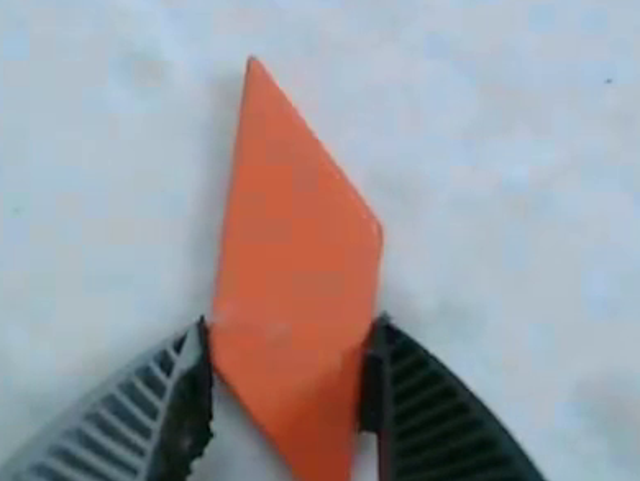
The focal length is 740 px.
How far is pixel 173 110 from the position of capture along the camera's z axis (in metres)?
0.120

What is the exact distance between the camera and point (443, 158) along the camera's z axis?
0.122 metres

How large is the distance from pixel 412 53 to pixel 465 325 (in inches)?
1.78

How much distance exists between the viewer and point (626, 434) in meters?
0.125

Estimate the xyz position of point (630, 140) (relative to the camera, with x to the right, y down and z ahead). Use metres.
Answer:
(0.050, -0.016, 0.123)

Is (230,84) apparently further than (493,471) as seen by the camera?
Yes

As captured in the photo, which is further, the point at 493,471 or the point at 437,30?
the point at 437,30

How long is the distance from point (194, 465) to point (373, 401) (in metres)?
0.033

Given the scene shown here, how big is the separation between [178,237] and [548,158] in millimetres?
62

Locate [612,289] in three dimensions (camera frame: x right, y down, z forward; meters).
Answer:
(0.047, 0.008, 0.124)

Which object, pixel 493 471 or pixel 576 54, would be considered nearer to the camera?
pixel 493 471

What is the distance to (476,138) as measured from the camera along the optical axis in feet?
0.401

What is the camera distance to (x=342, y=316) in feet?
0.382

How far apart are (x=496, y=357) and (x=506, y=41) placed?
5.1cm

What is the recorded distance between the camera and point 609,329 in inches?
4.88

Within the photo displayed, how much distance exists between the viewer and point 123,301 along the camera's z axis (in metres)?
0.121

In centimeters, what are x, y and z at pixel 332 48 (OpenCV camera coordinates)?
(0.2, -3.1, 12.1)

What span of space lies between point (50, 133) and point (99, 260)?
2.3 cm

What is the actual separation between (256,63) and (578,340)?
0.225 feet

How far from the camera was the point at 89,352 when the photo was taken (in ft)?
0.397

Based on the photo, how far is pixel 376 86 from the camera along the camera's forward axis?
12.2 centimetres
